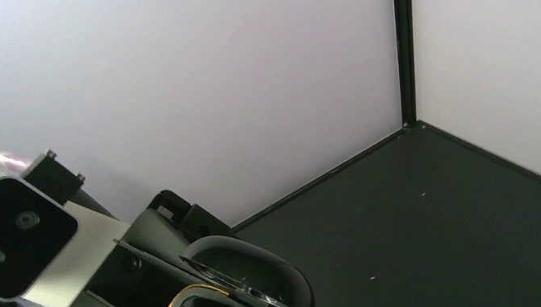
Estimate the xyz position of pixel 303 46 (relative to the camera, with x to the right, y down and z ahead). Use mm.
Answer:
(71, -227, 736)

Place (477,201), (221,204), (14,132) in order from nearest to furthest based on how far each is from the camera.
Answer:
(14,132)
(477,201)
(221,204)

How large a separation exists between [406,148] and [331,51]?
30.7 cm

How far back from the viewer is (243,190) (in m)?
0.824

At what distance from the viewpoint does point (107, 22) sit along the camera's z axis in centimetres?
56.6

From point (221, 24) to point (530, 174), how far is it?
684 millimetres

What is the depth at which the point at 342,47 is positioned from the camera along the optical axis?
782 mm

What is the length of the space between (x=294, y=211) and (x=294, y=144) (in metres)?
0.162

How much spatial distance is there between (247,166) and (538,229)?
57.9cm

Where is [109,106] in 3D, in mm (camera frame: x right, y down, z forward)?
(-278, -81, 622)

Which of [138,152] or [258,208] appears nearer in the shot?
[138,152]

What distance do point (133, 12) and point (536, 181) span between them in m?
0.811

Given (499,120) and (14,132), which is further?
(499,120)

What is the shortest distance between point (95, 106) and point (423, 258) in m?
0.630

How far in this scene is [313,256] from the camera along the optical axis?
67.2 cm

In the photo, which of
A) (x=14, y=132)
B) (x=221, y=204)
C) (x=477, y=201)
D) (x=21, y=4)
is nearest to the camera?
(x=21, y=4)

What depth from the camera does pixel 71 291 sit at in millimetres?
167

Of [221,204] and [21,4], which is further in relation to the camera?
[221,204]

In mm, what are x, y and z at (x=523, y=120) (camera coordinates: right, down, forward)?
(499, -66, 647)

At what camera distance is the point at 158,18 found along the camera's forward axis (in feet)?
1.954

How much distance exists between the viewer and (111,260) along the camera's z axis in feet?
0.531

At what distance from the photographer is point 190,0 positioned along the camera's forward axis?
604 mm

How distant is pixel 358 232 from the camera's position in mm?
686
